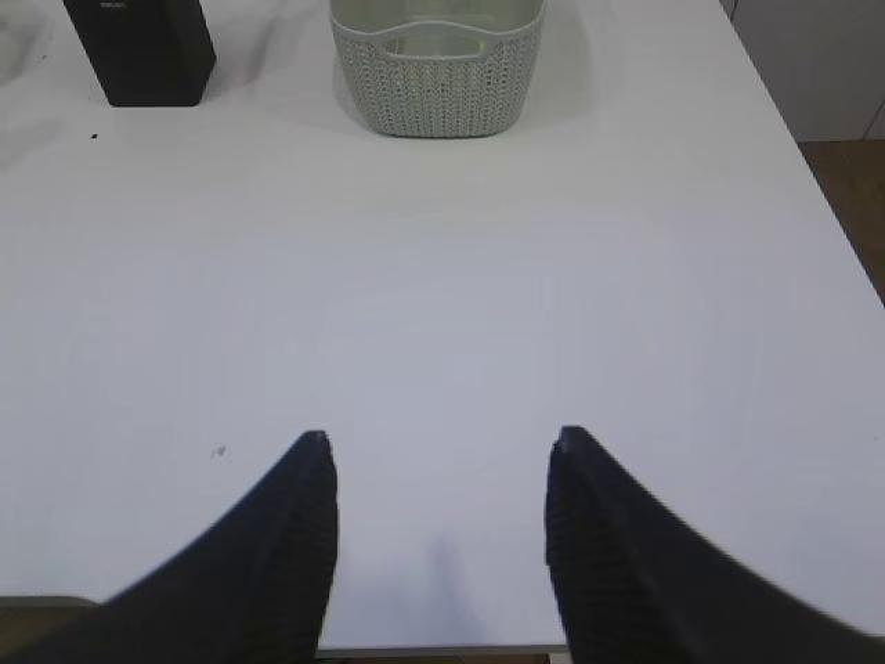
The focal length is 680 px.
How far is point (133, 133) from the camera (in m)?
0.534
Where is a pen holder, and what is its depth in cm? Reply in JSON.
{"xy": [138, 54], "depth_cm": 52.2}
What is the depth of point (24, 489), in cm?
35.2
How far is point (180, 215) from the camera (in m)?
0.476
